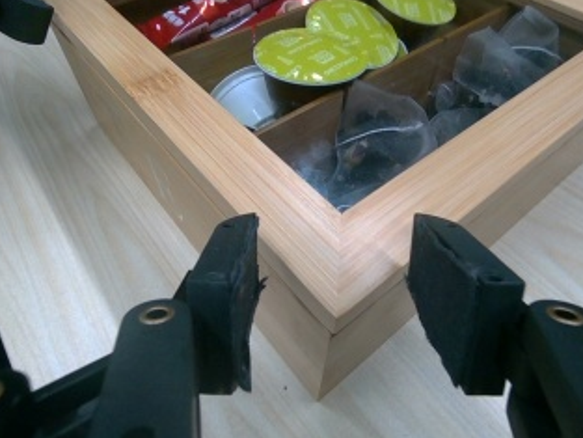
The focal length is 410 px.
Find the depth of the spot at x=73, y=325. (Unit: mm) around 191mm
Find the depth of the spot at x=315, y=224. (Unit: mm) around 117mm
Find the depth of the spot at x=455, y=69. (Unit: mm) around 206mm
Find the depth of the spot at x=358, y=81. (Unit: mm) around 176mm
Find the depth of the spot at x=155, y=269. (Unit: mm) around 209mm
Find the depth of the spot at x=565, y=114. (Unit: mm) around 150mm
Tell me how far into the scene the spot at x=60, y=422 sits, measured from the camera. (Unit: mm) around 61mm
